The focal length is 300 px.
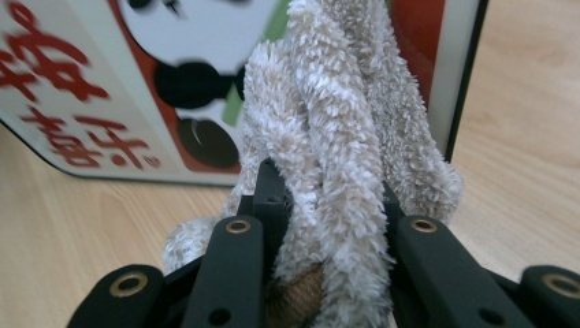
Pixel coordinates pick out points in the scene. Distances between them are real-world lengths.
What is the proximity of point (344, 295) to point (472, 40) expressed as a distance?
119 millimetres

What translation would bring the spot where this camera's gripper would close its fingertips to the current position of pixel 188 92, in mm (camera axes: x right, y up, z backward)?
(-60, 43, -37)

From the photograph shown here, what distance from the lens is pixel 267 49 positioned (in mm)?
95

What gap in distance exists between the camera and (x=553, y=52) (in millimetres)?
188

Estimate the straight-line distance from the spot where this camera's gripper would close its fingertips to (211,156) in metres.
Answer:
0.092

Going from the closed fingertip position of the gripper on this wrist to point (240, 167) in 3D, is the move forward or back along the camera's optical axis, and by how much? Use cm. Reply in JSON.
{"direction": "forward", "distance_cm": 7.2}

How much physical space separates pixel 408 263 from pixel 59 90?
205mm

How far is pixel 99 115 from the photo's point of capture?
18.1 centimetres

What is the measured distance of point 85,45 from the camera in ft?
0.470

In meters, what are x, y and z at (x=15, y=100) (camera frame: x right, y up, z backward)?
(-0.177, 0.041, -0.191)

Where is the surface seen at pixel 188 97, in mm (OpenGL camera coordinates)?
(-52, 34, -152)

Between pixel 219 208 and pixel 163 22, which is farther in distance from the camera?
pixel 219 208

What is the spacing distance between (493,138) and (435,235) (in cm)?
14.1

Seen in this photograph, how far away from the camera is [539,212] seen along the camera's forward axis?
15.2 centimetres

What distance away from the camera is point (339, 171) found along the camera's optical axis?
0.075 metres

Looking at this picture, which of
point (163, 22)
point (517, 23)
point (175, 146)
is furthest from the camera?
point (517, 23)

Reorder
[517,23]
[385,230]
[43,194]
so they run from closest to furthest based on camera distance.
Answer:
[385,230], [517,23], [43,194]

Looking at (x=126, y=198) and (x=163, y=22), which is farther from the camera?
(x=126, y=198)

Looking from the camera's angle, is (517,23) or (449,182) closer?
(449,182)

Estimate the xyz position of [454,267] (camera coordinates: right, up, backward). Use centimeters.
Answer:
(3.3, -2.0, -5.8)

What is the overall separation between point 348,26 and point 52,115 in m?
0.203

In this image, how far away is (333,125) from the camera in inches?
3.08

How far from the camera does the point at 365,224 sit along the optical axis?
0.070 metres

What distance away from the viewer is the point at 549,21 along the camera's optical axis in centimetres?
19.9

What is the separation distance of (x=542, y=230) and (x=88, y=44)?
0.794 ft

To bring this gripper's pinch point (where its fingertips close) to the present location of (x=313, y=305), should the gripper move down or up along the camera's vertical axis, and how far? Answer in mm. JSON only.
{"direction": "down", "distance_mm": 27}

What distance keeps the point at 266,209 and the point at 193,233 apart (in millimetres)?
30
